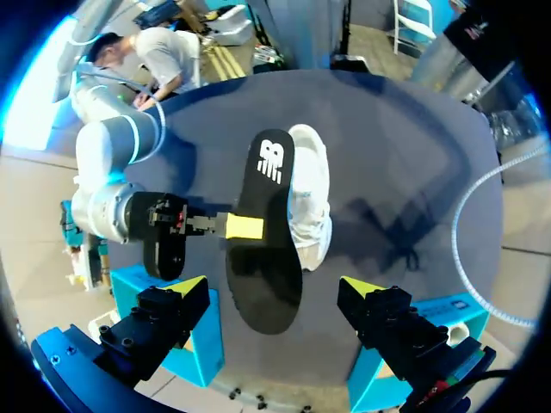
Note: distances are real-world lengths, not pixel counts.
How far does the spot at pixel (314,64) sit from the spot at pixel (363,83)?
Approx. 424 millimeters.
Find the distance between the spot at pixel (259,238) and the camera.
Approx. 201 millimeters.
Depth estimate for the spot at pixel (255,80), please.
Approx. 448 millimeters.
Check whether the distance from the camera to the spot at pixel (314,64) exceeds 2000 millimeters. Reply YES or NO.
NO.
